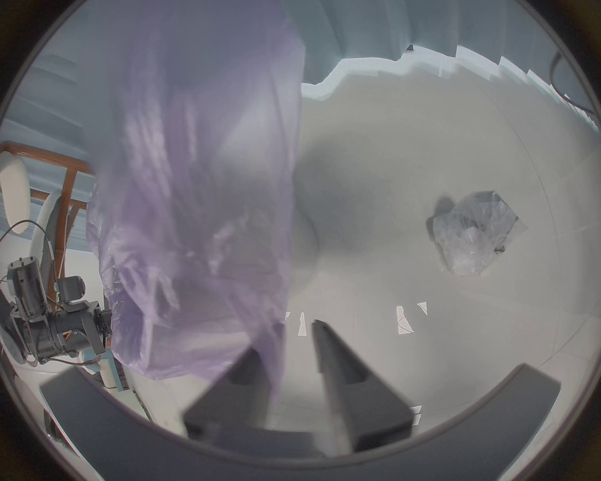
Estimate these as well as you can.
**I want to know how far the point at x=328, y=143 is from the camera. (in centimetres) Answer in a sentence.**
The range from the camera to the point at x=328, y=143 is 28.4 centimetres.

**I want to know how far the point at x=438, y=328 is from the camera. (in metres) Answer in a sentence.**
Measured from the camera, the point at x=438, y=328 is 0.169 metres away.

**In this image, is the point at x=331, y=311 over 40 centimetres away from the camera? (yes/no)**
no

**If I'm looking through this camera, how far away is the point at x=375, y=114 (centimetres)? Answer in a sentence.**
The distance from the camera to the point at x=375, y=114 is 24.7 centimetres.

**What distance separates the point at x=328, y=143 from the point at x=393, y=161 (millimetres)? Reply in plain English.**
Straight-line distance, the point at x=328, y=143 to the point at x=393, y=161: 128 millimetres.

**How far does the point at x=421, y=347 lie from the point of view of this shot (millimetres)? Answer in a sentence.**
The point at x=421, y=347 has a depth from the camera of 174 millimetres.

